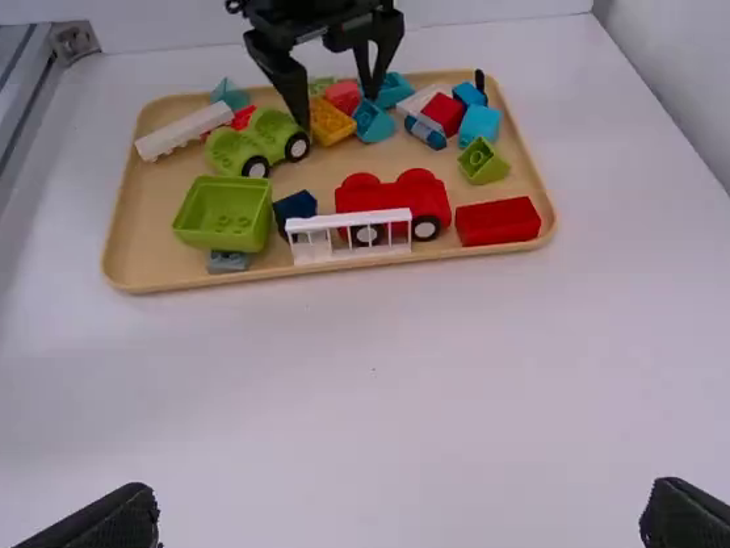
[request] What lateral offset do the fingertips have to make up to be aligned with the red vehicle in centimetres? Answer in JSON. Count left as positive.
[reply] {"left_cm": 0.9}
[request] How far is the green tub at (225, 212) from the end of the gripper fingers in centimetres? Answer in JSON.
[reply] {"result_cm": 38.0}
[request] which way to nudge the arm for the long red brick, left or right
Answer in JSON.
[reply] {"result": "right"}
